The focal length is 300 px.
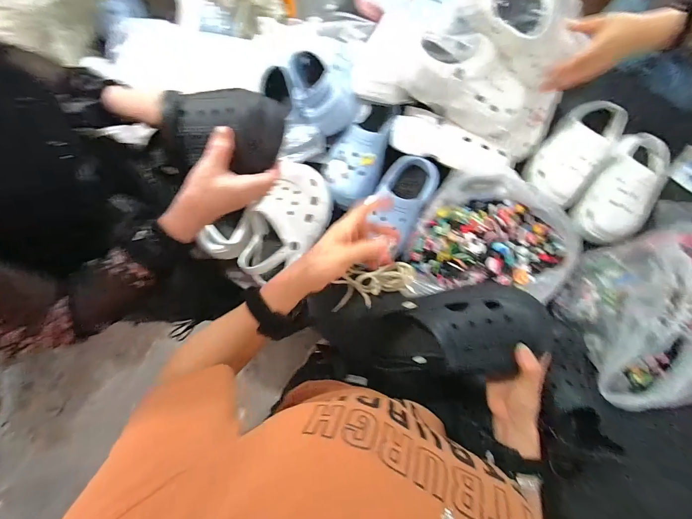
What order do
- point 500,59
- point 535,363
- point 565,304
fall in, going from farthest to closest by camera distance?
1. point 565,304
2. point 500,59
3. point 535,363

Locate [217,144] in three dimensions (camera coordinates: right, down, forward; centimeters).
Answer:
(-15.8, -14.1, 36.7)

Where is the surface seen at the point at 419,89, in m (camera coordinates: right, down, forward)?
(0.138, -0.321, 0.562)

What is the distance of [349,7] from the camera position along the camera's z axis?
79.7cm

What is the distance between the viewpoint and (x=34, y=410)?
1271mm

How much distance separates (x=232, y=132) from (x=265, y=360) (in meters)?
1.101

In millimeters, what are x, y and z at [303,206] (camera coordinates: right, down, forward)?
(-80, -98, 554)

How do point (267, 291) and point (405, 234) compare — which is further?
point (405, 234)

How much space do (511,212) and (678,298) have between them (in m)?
0.330

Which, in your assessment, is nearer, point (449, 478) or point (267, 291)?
point (449, 478)

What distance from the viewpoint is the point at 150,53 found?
0.670 meters

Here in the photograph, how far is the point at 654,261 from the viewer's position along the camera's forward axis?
54.7cm

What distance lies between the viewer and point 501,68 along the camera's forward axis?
1.761 feet

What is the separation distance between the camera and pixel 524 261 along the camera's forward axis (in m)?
0.578

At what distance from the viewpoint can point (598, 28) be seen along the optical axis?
51.6 cm

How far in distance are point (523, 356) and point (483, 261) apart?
0.209 m

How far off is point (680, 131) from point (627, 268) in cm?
47.9

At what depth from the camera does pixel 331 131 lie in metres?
0.594

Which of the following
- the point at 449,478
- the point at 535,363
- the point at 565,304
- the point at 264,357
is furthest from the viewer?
the point at 264,357

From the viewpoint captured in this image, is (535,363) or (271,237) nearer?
(535,363)

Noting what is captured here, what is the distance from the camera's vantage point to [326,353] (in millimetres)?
608

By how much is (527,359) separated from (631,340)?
341mm

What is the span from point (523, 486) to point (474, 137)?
0.558 meters
